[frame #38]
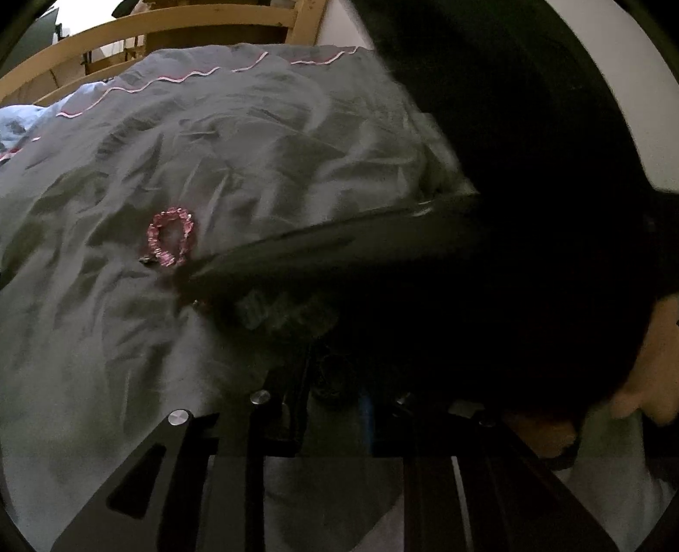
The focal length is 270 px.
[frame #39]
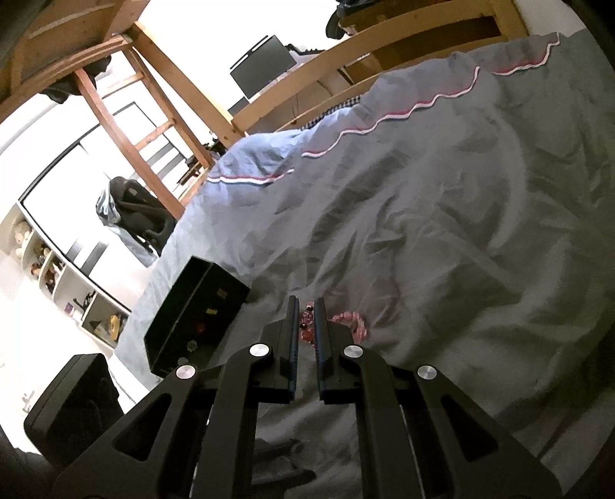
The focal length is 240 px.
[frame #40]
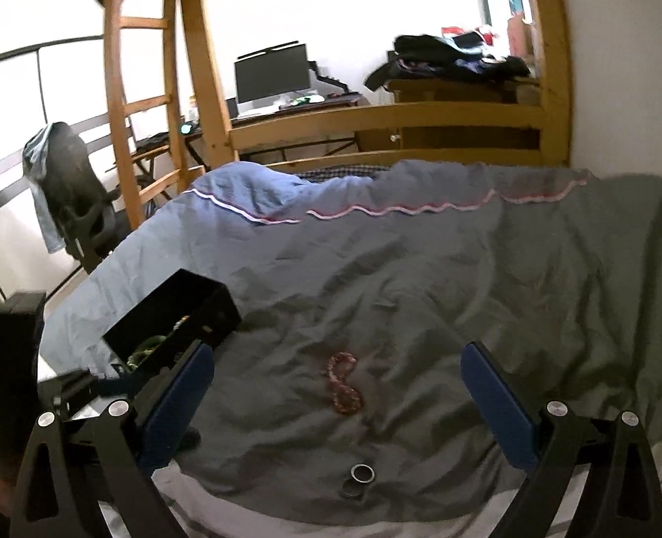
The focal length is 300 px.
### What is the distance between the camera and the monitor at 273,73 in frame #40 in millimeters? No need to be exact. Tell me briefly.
Approximately 1663mm.

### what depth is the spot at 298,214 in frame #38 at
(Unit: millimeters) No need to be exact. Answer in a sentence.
Its depth is about 153mm.

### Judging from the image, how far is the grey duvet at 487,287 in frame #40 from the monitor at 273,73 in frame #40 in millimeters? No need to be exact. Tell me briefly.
Straight line: 1950mm.

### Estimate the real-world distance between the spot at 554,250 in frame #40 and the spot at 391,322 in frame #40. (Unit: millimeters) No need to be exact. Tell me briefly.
Looks like 269mm.

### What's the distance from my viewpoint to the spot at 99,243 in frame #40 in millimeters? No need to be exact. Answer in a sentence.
The spot at 99,243 in frame #40 sits about 1241mm away.

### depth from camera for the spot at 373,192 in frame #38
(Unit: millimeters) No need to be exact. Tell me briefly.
Roughly 177mm.

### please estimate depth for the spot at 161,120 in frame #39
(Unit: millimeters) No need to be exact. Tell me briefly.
About 2166mm.

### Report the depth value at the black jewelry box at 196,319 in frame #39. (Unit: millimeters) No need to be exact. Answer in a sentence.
The camera is 264mm from the black jewelry box at 196,319 in frame #39.

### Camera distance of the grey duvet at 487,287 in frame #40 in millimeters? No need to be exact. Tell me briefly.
319mm, roughly.

